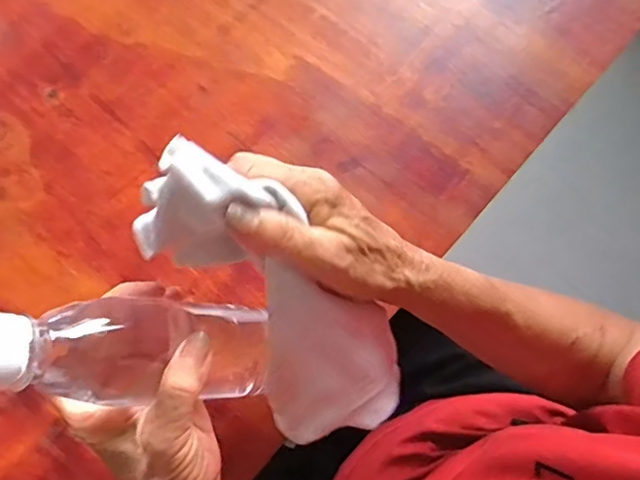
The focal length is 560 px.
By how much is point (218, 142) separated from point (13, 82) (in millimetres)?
184

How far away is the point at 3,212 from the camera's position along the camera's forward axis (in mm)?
454

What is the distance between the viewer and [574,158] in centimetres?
78.8

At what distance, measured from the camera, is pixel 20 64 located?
479 mm

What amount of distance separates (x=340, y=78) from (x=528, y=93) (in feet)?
0.528

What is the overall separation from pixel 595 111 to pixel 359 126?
419mm

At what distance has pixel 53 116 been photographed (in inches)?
18.41

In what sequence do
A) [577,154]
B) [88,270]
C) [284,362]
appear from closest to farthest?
[284,362], [88,270], [577,154]

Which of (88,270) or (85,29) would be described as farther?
(85,29)

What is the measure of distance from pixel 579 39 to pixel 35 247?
1.609ft

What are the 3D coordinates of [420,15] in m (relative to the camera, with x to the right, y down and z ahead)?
(0.088, -0.198, 0.492)

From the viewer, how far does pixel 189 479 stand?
281 mm

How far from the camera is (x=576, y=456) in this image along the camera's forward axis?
0.951 ft

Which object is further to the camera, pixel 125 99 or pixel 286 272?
pixel 125 99

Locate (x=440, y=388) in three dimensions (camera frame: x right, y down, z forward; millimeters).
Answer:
(110, 136, 514)

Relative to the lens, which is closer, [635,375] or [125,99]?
[635,375]

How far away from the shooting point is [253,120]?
1.547 ft

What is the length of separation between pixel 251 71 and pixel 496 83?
21.2 cm

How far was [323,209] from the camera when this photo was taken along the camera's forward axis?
0.937ft

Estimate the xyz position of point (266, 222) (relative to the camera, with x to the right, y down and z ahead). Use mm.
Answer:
(-26, -8, 265)

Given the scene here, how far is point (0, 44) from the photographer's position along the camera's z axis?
48.5 centimetres

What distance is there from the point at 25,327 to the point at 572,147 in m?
0.730

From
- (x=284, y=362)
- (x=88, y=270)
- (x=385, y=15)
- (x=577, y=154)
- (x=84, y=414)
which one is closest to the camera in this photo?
(x=84, y=414)
